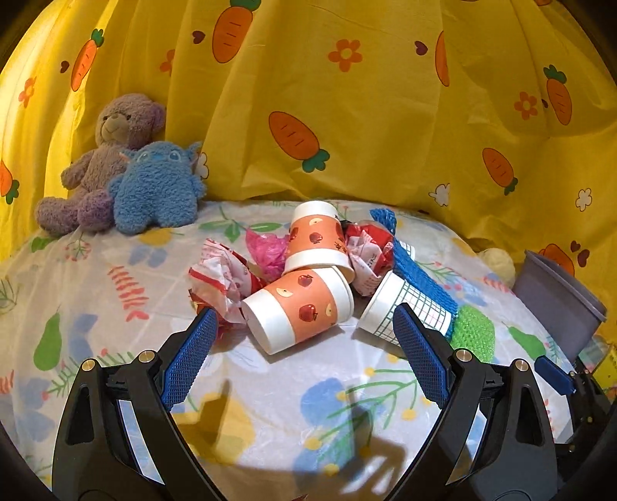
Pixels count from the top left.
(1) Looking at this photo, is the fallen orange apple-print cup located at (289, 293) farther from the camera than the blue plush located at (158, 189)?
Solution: No
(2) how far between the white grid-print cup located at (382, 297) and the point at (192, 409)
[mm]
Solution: 182 mm
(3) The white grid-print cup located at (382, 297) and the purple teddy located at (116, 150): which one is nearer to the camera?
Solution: The white grid-print cup
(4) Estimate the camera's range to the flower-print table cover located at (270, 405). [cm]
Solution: 14.8 cm
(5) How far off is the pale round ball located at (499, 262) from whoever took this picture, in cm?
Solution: 41.6 cm
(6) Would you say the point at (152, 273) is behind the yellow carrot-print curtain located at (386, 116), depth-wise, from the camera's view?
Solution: No
